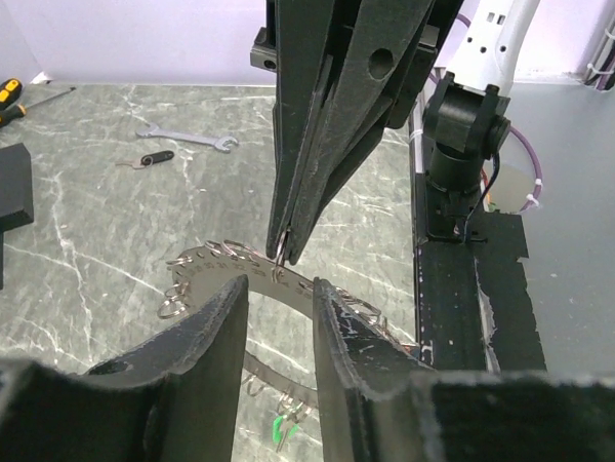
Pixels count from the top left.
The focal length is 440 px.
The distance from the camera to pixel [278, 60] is 6 inches.
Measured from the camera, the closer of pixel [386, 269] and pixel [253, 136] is pixel [386, 269].
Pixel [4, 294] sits 20 inches from the camera.
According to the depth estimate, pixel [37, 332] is 19 inches from the camera.
